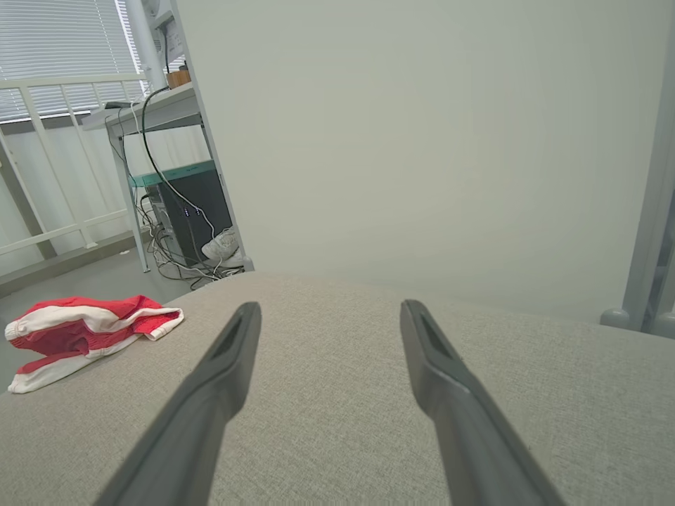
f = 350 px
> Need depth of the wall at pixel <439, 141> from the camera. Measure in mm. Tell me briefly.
625 millimeters.
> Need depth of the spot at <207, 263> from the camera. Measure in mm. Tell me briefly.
1594 millimeters.
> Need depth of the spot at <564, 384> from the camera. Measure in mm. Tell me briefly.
254 millimeters.
